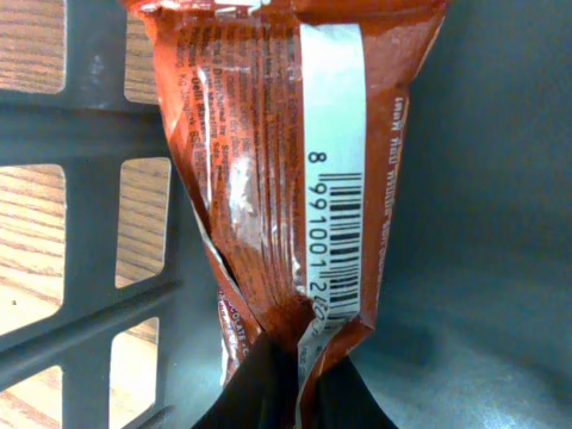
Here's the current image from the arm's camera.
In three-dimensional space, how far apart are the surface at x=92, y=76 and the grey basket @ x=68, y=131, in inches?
0.4in.
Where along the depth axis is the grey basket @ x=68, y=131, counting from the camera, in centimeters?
6.1cm.
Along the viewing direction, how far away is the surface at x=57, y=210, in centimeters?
6.3cm.
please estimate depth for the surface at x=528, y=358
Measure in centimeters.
8.0cm.
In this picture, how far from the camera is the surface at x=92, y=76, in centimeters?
6.1cm.
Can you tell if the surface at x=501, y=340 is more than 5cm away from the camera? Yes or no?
Yes.
